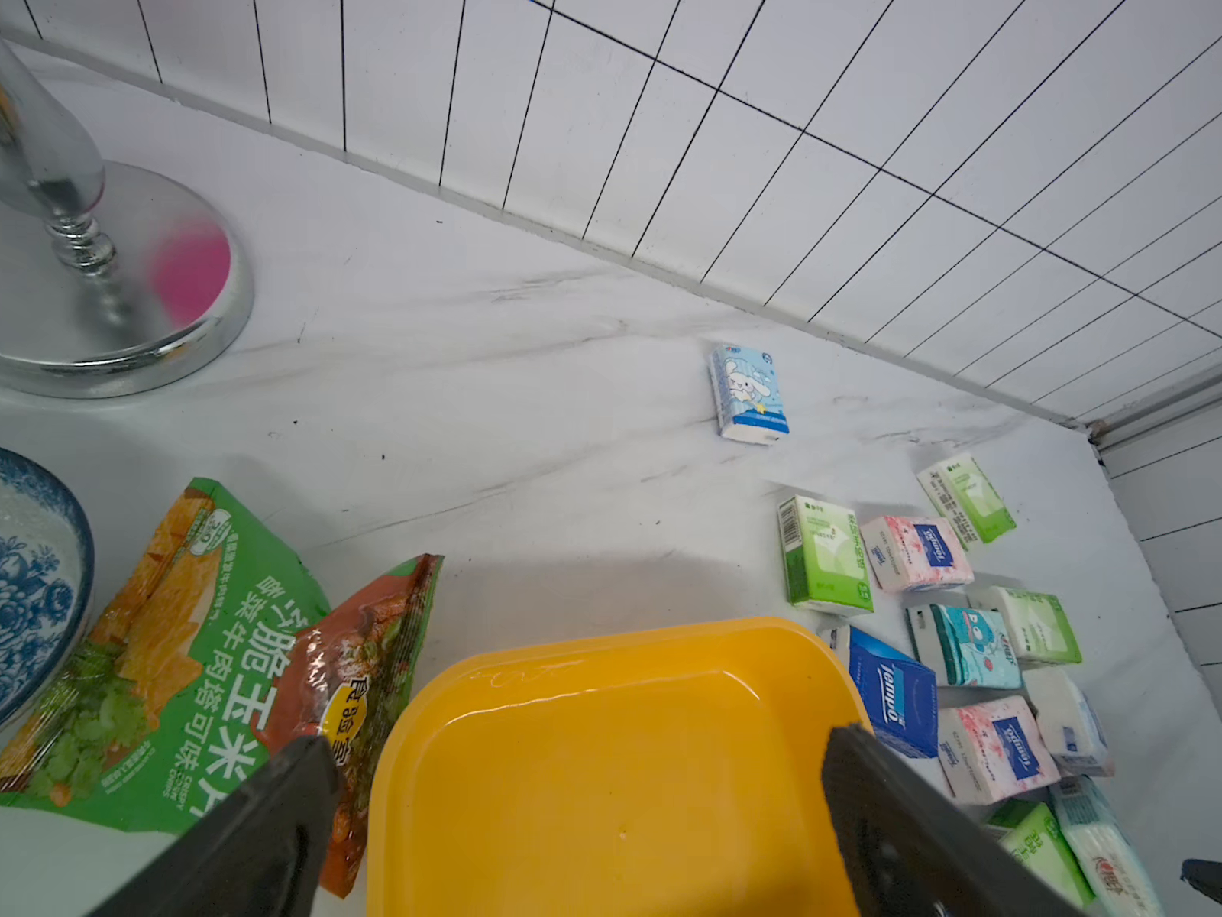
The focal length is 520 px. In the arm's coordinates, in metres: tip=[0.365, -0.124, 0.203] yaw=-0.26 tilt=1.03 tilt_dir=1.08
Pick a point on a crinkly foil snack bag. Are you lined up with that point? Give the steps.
Crinkly foil snack bag: pixel (188, 658)
Going straight down, the gripper lands at: (425, 767)
Error right in the picture ≈ -0.099 m
Error up in the picture ≈ 0.033 m
Picture right, in the arm's axes = (cos(yaw), sin(yaw)) = (cos(-0.26), sin(-0.26)) = (0.966, -0.257)
Picture up, in the arm's axes = (-sin(yaw), cos(yaw)) = (0.257, 0.966)
Move = error right × picture right + error up × picture up = -0.099 × (0.966, -0.257) + 0.033 × (0.257, 0.966) = (-0.087, 0.057) m
Goal = tip + move = (0.365, -0.124) + (-0.087, 0.057) = (0.278, -0.067) m
Length of the move = √((-0.087)² + 0.057²) = 0.104 m
Lined up (within 0.02 m)? 0.104 ≥ 0.02, so no
